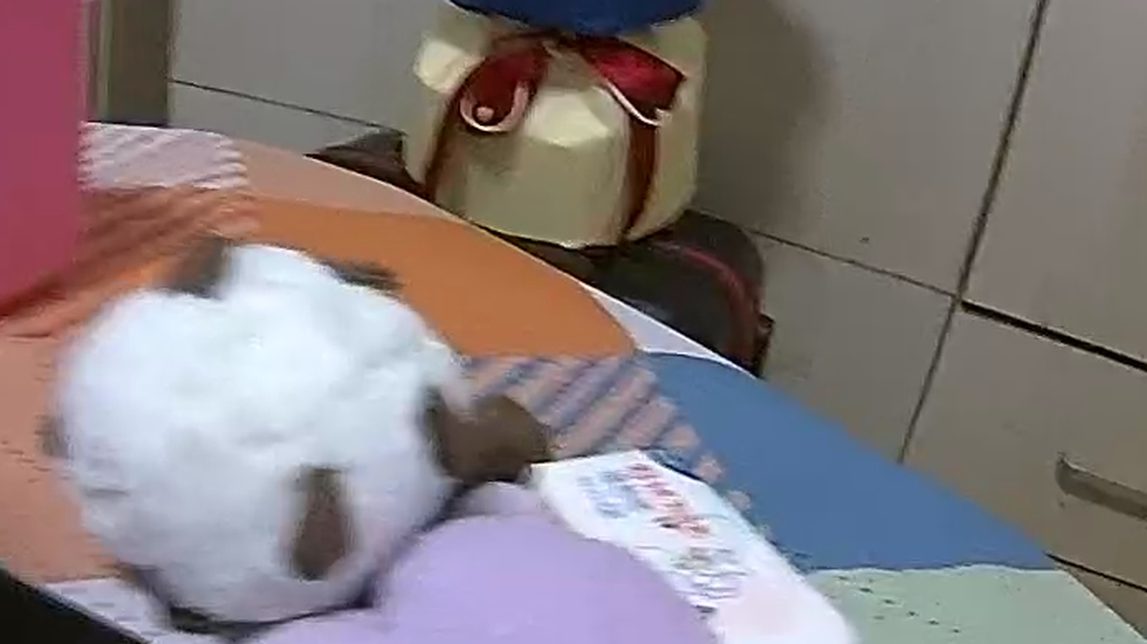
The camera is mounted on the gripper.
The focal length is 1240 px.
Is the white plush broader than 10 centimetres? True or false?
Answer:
false
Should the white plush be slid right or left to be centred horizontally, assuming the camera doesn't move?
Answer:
right
